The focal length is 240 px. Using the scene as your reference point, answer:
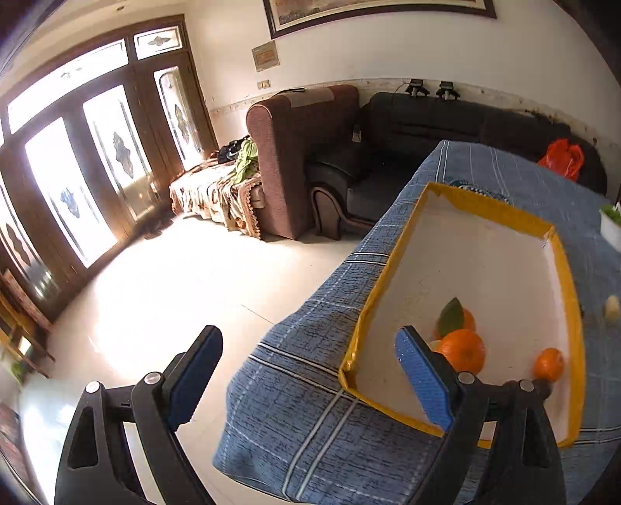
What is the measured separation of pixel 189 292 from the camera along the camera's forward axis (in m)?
1.429

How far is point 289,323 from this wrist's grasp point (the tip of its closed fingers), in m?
0.103

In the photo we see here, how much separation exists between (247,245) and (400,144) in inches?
50.36

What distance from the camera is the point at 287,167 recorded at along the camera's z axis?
1269 mm

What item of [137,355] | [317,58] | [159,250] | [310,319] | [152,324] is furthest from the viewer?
[159,250]

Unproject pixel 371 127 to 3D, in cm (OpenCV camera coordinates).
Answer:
(43.1, -92.7, 142.3)

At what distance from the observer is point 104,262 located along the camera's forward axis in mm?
1980

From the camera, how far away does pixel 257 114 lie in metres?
1.049

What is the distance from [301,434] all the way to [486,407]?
5.61 inches

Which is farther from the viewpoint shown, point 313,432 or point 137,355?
point 137,355

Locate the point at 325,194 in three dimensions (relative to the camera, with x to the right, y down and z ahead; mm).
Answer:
(99, -397, 1381)

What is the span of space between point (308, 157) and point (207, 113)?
2.242 meters

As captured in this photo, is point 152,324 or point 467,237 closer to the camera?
point 467,237

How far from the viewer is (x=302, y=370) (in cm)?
18.7

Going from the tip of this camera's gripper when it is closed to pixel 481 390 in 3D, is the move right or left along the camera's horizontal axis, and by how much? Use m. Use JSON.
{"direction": "right", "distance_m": 0.061}

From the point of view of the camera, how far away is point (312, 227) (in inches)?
66.05

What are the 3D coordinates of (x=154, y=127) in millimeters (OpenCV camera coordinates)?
(-1788, -1544, 1999)

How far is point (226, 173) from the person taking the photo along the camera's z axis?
1819 millimetres

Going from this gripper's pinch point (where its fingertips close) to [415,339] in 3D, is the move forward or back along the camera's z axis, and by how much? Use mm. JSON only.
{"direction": "back", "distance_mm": 40}

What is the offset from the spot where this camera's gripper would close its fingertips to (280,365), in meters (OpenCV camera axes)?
(-0.025, 0.056, 0.063)

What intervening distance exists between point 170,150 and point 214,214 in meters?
1.344

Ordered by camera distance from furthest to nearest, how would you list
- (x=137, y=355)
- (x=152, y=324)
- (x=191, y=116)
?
(x=191, y=116) → (x=152, y=324) → (x=137, y=355)

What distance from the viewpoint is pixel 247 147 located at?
1.776m

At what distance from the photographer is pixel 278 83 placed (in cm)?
185.4

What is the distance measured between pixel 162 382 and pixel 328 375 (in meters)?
0.145

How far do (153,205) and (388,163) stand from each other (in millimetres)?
2608

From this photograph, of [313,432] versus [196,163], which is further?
[196,163]
